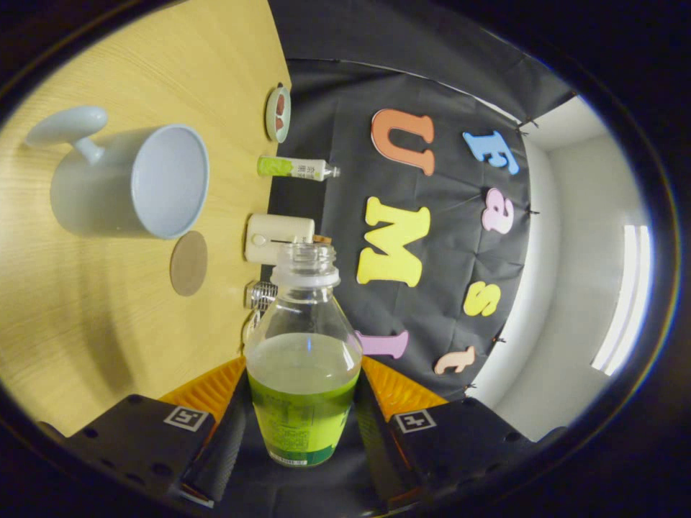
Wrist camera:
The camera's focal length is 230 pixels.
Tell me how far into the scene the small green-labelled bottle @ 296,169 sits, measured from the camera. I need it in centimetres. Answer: About 51 centimetres from the camera.
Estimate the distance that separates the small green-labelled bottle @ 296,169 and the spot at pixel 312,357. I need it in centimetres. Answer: Roughly 52 centimetres in a straight line.
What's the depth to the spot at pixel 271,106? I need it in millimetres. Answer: Around 419 millimetres.
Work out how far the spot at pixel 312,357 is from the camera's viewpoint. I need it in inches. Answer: Its depth is about 4 inches.
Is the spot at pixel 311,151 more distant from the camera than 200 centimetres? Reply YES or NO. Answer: NO
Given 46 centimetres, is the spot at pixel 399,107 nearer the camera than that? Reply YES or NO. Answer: NO
